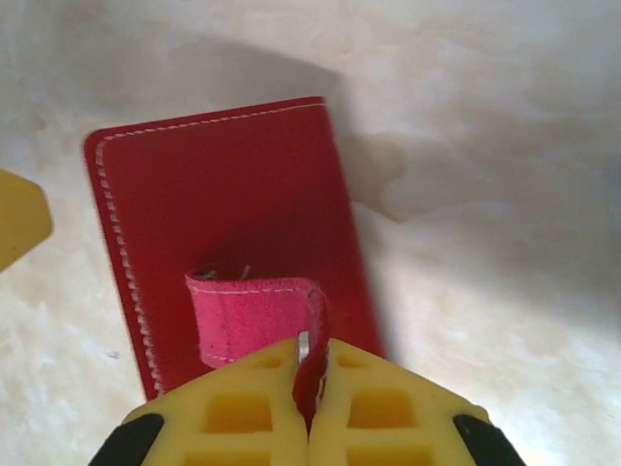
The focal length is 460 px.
Vertically, in the tool's frame, how far is it from the tool tip's line to the red card holder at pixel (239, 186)?
up: 0.6 inches
If I wanted my jaws lined up with the red card holder, how far would I slide sideways?
left: 0.8 inches
Question for the scene: gripper goes 4.2 inches ahead in its facing direction — is the red card holder still beyond it? Answer yes or no.
no
